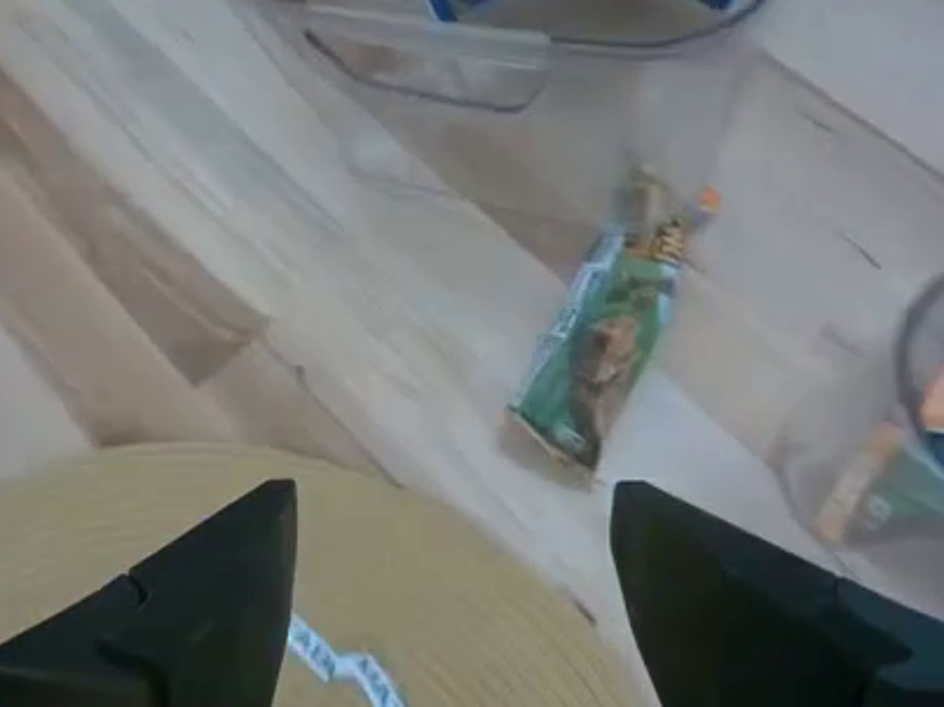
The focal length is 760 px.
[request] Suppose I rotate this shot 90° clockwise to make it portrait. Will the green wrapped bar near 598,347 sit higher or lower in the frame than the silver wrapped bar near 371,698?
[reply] Lower
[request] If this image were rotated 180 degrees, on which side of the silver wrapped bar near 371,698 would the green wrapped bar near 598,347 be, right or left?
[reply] Left
